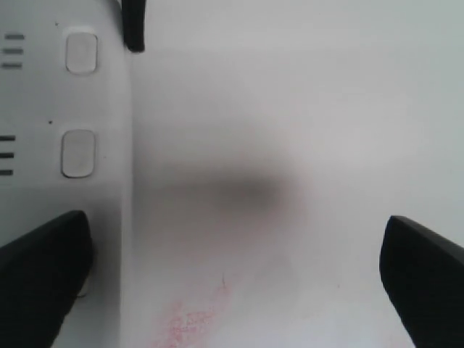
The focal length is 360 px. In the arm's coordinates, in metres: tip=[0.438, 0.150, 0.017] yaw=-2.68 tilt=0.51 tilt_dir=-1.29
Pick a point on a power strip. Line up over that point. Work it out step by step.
Power strip: at (59, 109)
Where the gripper would land: (225, 252)
Error right in the image ≈ -0.063 m
Error up in the image ≈ 0.051 m
Image right, in the arm's axes = (cos(yaw), sin(yaw)) = (cos(-2.68), sin(-2.68)) = (-0.895, -0.445)
Image up, in the arm's axes = (-sin(yaw), cos(yaw)) = (0.445, -0.895)
Move = error right × image right + error up × image up = -0.063 × (-0.895, -0.445) + 0.051 × (0.445, -0.895) = (0.079, -0.018) m
Target = tip + move = (0.438, 0.150) + (0.079, -0.018) = (0.517, 0.132) m
Length of the move = √(0.079² + (-0.018)²) = 0.081 m
Lined up to begin with (within 0.02 m)? 0.081 ≥ 0.02, so no
